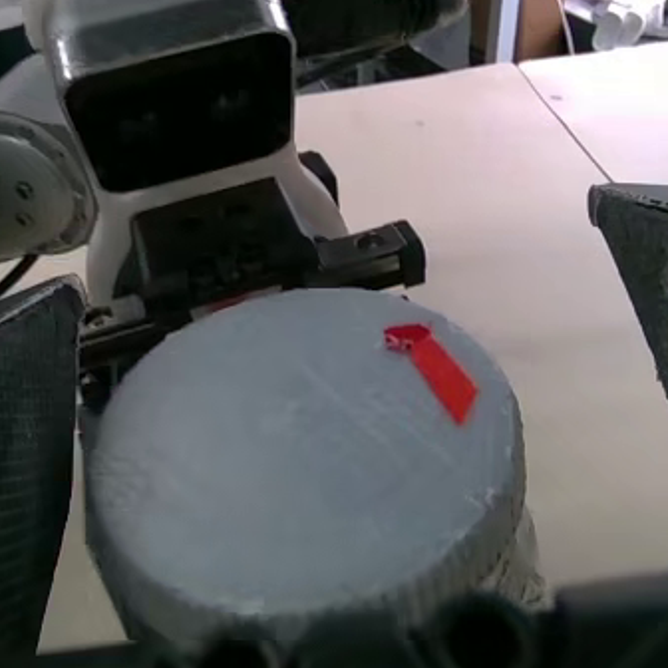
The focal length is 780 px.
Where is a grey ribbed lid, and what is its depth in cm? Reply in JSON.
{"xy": [283, 476], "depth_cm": 7.3}
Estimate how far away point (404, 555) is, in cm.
6.7
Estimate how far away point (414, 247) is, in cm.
15.9
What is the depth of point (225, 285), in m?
0.154
